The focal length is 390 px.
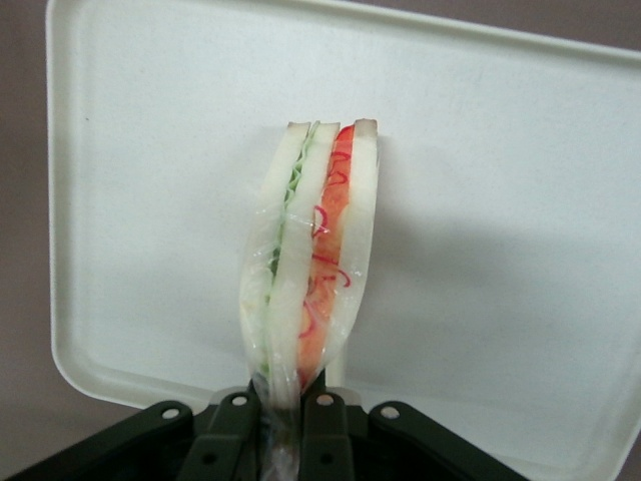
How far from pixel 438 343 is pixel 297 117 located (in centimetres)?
16.0

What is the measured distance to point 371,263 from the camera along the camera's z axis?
0.767 ft

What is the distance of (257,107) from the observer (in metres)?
0.219

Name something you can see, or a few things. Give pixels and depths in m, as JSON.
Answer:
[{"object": "tray", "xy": [501, 200], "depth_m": 0.217}, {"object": "sandwich", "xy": [310, 271], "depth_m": 0.140}]

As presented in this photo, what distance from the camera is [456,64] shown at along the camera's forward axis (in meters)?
0.202

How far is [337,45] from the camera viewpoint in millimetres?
206

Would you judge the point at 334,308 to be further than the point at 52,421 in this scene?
No

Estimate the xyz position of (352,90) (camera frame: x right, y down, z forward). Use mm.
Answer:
(16, -84, 211)

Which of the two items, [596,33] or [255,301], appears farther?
[596,33]

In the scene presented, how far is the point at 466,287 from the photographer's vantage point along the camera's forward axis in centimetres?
23.2

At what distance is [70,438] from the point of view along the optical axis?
11.74 inches

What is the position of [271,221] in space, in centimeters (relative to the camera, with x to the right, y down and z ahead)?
(-2.0, -0.9, 15.0)

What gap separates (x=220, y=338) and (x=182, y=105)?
148mm

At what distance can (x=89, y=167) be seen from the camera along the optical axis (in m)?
0.238

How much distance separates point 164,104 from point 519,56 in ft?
0.639

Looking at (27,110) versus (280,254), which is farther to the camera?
(27,110)

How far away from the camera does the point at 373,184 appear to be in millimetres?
156

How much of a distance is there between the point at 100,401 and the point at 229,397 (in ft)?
0.744
